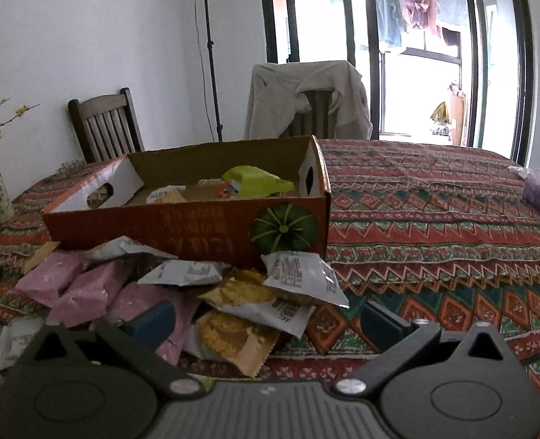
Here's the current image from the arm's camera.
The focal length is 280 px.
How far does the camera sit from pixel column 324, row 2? 164.6 centimetres
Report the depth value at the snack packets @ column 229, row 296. 19.3 centimetres
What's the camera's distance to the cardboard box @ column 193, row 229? 25.0 centimetres
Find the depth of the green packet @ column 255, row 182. 29.7 centimetres
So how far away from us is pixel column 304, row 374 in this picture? 16.2 centimetres
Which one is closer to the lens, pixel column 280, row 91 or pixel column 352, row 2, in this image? pixel column 280, row 91
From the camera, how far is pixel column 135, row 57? 117.5 centimetres
